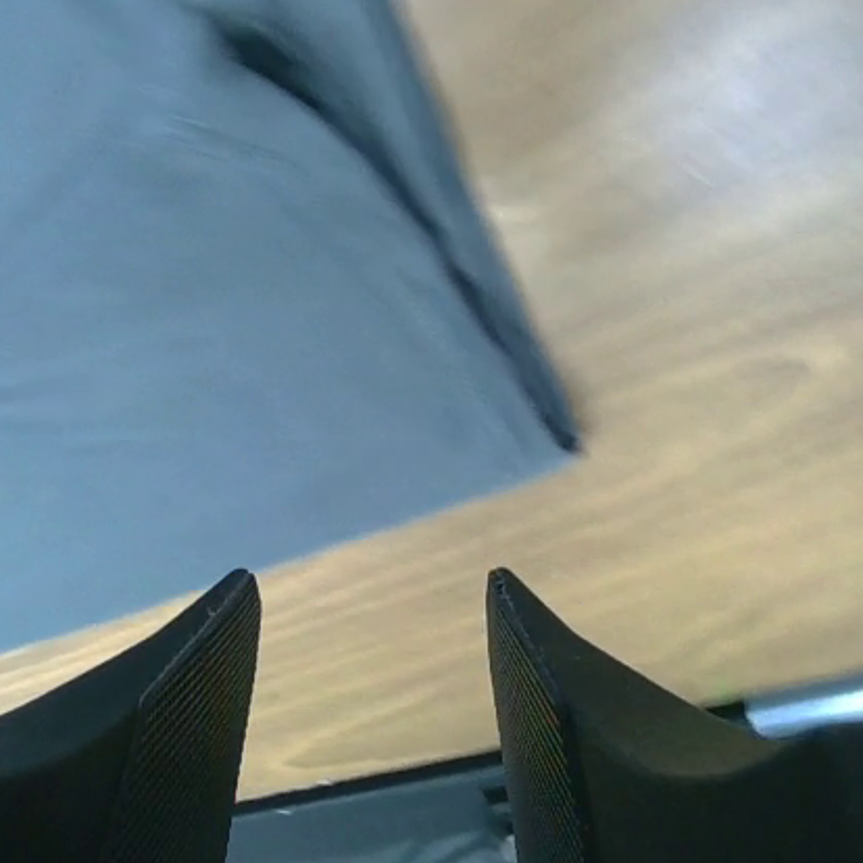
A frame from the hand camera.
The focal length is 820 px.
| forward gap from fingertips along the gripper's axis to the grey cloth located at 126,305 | 10 centimeters |
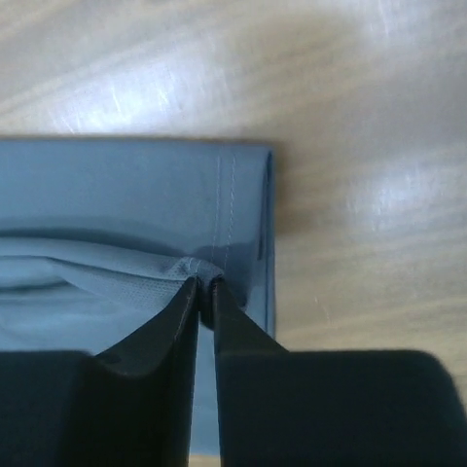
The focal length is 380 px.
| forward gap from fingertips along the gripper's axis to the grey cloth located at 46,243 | 4 centimeters |
